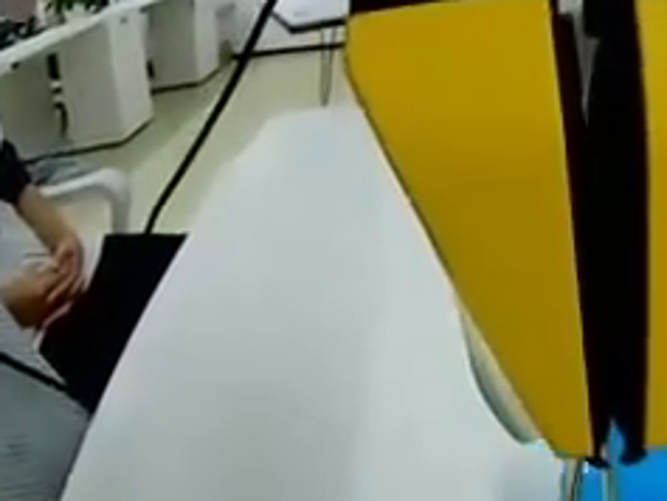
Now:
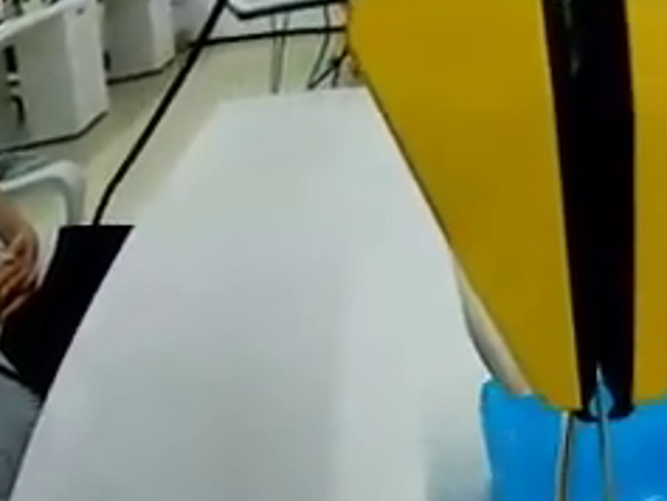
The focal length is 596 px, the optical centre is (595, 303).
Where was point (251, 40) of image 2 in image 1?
[300, 53]
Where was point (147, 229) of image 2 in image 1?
[197, 238]
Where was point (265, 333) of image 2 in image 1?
[322, 350]
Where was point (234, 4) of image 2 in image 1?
[282, 17]
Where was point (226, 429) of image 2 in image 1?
[281, 447]
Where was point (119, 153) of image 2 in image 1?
[169, 161]
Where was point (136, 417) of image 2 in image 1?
[186, 432]
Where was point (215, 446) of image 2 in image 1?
[269, 464]
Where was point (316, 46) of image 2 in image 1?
hidden
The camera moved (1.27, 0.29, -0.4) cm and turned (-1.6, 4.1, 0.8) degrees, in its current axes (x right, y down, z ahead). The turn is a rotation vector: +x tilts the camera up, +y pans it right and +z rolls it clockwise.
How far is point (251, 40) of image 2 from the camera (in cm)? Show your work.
Match in image 1: (300, 53)
Lens distortion: too large to triangulate
Estimated depth ≈ 356.4 cm
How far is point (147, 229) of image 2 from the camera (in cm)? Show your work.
Match in image 1: (197, 238)
Lens distortion: too large to triangulate
Estimated depth ≈ 34.9 cm
